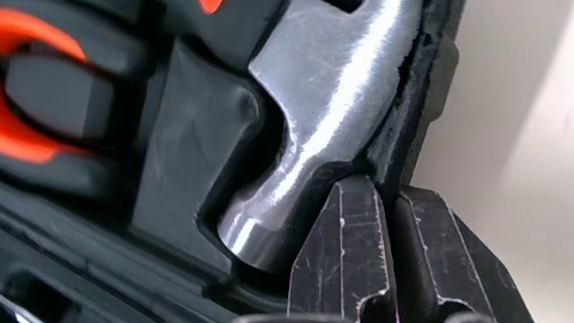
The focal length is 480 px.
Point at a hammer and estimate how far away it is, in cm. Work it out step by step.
Location: (328, 62)
Edges: (265, 42), (386, 110)
Apparent span = sqrt((386 - 265)^2 + (110 - 42)^2) = 139 px
True span ≈ 3.0 cm
Depth = focal length * true span / apparent span = 480 * 3.0 / 139 = 10.4 cm
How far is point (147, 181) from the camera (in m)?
0.11
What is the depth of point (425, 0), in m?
0.10
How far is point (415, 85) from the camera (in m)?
0.10
